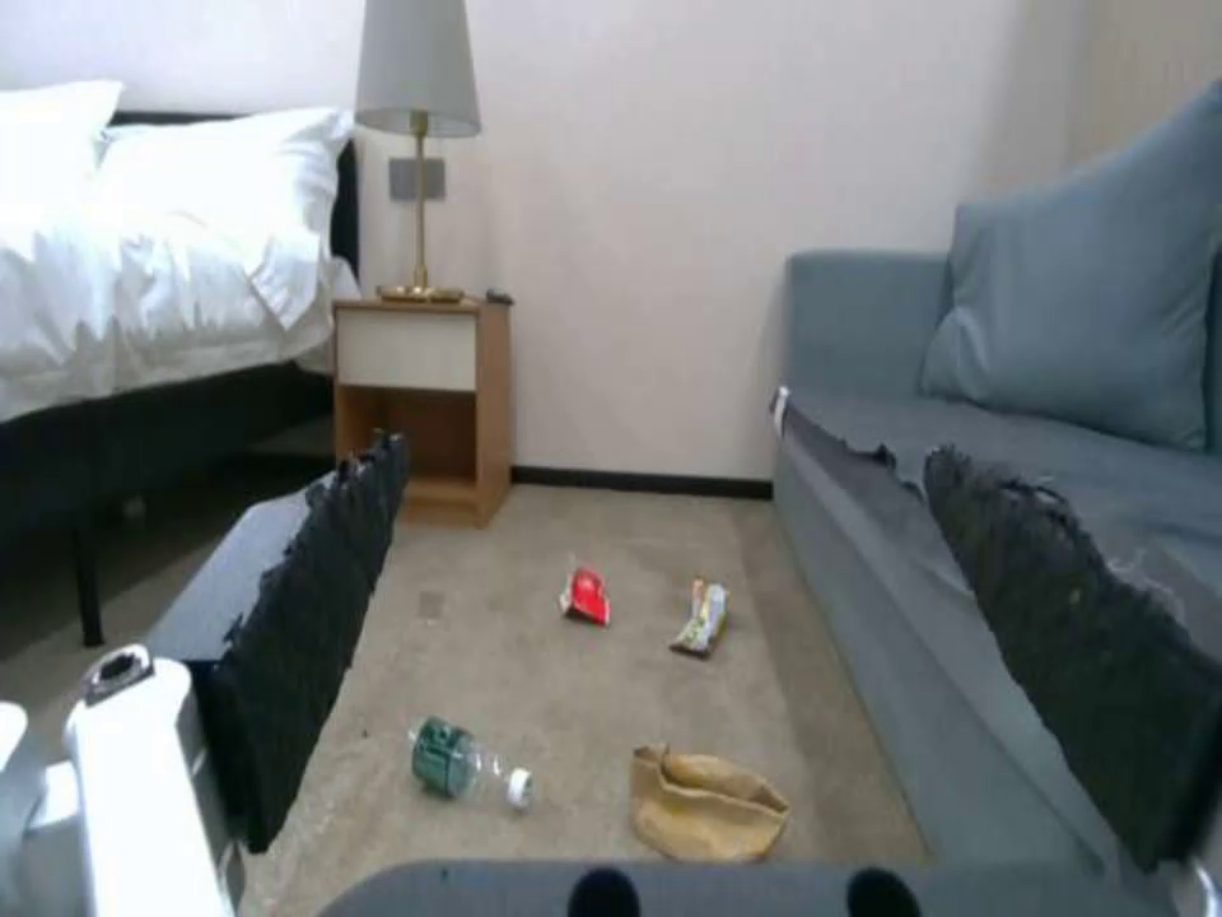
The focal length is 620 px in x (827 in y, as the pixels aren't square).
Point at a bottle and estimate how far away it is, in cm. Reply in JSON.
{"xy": [452, 766], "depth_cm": 78.2}
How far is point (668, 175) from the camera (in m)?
1.879
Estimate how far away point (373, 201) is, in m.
1.949
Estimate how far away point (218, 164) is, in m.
1.686
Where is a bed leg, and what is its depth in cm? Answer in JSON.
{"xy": [83, 533], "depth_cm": 104.5}
